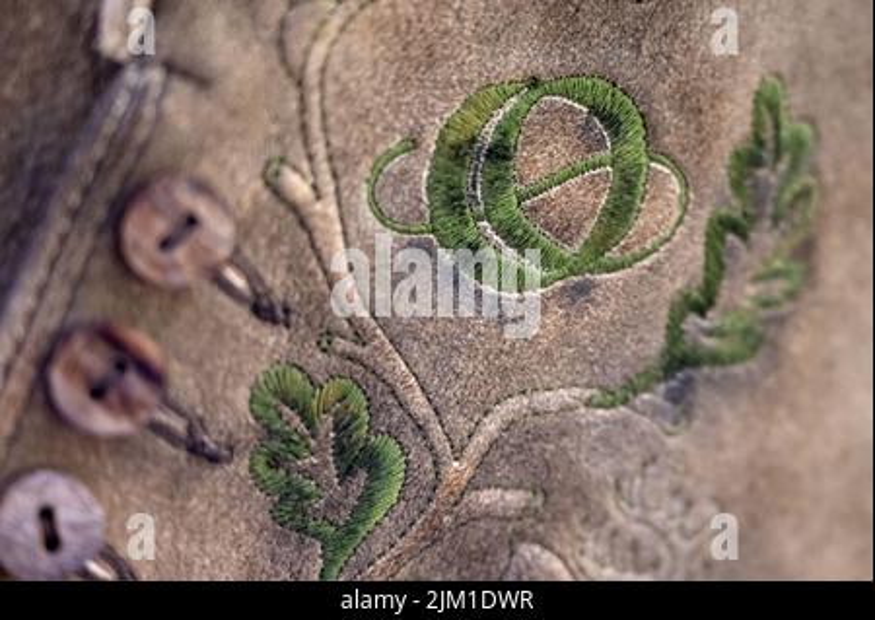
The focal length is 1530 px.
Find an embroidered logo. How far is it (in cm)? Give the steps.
Pixel: (500, 195)
Edge pixels: (372, 179), (683, 187)
Apparent span = sqrt((683 - 372)**2 + (187 - 179)**2) = 311 px
Physical span ~ 4.8 cm
Distance from the camera = focal length * physical span / apparent span = 1530 * 4.8 / 311 = 23.6 cm
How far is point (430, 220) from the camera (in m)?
0.233
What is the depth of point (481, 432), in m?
0.243
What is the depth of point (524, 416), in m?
0.246
